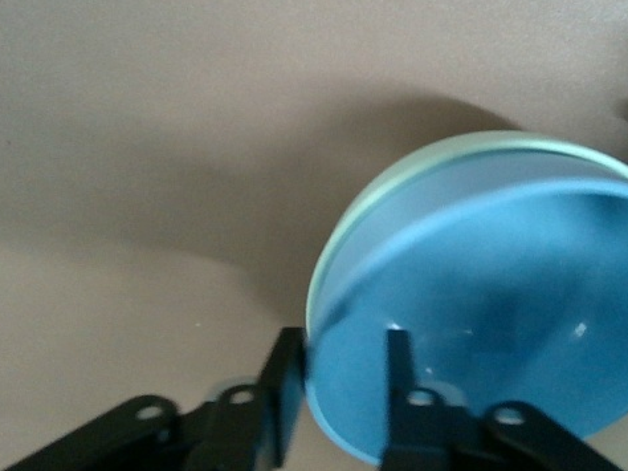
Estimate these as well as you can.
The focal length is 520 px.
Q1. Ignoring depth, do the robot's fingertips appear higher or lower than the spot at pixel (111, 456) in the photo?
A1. In the photo, the robot's fingertips appear higher than the spot at pixel (111, 456).

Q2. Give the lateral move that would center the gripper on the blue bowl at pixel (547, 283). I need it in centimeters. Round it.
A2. About 8 centimeters to the right.

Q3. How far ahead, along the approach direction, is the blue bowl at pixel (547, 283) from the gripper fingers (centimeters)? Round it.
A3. Roughly 4 centimeters ahead of the tips.

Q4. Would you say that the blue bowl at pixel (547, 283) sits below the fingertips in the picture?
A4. No.

